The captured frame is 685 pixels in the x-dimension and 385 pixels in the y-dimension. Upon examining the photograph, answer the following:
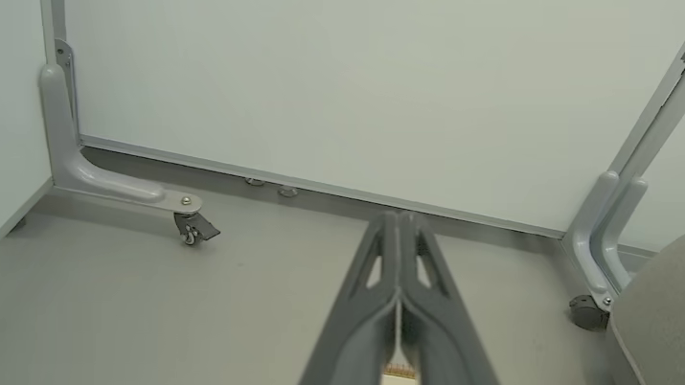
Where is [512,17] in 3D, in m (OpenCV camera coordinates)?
(0.264, -0.273, 0.716)

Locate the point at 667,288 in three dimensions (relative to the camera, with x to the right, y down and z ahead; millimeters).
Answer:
(439, 130, 592)

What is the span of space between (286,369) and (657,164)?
2.539ft

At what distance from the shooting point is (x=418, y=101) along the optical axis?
0.792 m

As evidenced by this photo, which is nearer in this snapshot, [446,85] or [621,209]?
[446,85]

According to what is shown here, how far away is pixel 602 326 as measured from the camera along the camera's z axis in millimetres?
814

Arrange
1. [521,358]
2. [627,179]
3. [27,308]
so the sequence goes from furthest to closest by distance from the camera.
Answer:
[627,179]
[521,358]
[27,308]

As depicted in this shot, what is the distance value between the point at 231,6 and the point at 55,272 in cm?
46.0

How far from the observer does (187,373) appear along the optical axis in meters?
0.606

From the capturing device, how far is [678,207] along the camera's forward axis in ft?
2.977

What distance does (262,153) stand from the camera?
0.850 metres

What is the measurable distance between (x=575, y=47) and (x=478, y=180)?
0.929ft

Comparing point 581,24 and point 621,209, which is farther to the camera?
point 621,209

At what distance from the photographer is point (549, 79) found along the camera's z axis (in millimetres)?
768

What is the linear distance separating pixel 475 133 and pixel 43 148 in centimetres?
66.7

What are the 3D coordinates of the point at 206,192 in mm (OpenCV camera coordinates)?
(-254, 2, 915)

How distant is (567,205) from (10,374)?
926mm

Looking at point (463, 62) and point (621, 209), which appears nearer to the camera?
point (463, 62)

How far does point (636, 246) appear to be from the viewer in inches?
38.11

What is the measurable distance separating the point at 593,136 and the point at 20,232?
37.75 inches

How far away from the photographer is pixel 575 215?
0.923 metres

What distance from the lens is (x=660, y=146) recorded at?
830 mm

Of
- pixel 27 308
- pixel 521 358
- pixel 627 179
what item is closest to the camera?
pixel 27 308
